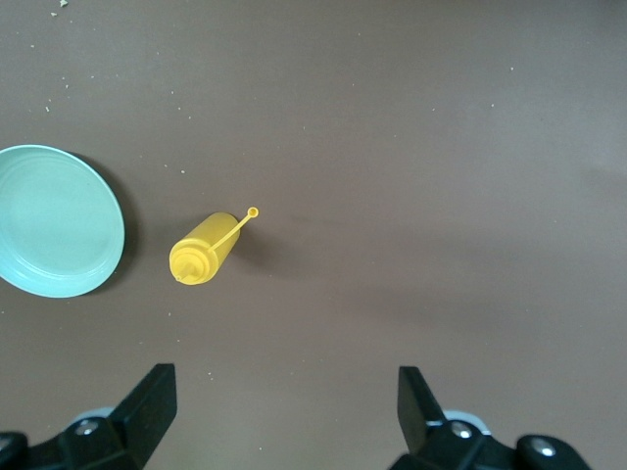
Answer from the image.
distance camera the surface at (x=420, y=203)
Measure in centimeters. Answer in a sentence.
It's roughly 49.1 cm from the lens.
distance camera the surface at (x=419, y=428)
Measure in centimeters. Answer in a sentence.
It's roughly 11.8 cm from the lens.
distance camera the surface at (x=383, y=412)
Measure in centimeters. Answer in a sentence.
It's roughly 57.3 cm from the lens.
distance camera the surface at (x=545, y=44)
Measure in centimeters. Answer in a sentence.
It's roughly 44.5 cm from the lens.
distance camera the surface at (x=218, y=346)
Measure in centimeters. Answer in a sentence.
It's roughly 54.7 cm from the lens.
